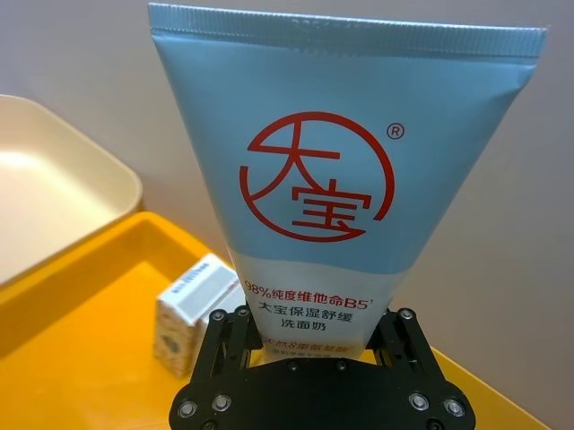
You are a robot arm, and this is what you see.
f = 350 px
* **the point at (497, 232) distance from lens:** 21.4 cm
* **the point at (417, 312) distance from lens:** 27.5 cm
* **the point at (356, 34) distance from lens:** 6.5 cm
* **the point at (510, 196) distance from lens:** 20.1 cm
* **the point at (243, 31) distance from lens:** 6.9 cm
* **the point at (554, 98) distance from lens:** 17.0 cm
